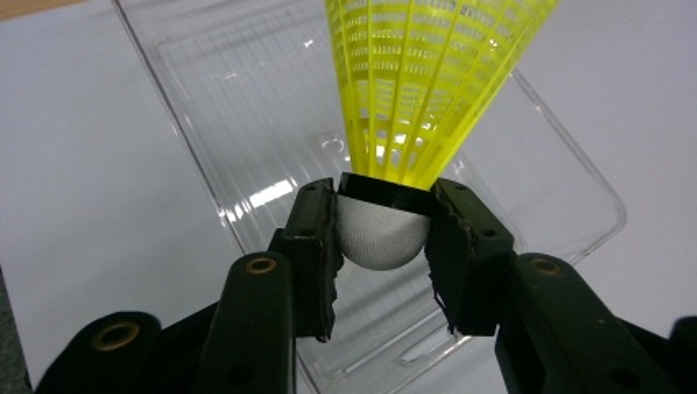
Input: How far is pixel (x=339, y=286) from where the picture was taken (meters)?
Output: about 0.208 meters
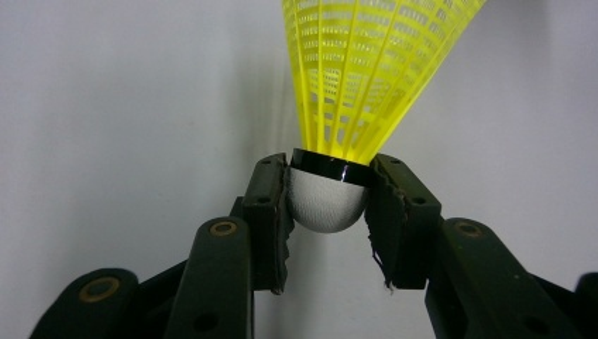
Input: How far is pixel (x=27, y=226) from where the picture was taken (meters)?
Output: about 0.122 meters
